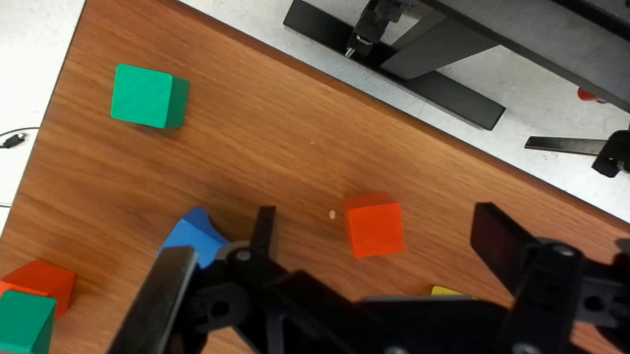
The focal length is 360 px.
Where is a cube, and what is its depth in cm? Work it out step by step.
Position in the image: (149, 97)
Edges: (143, 124), (155, 71)
Span in pixels = sqrt((155 - 143)**2 + (124 - 71)**2) = 54 px
True span ~ 2.9 cm
Distance from the camera = focal length * true span / span in pixels = 360 * 2.9 / 54 = 19.3 cm
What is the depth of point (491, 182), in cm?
22.5
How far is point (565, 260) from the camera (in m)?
0.11
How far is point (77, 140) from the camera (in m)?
0.22
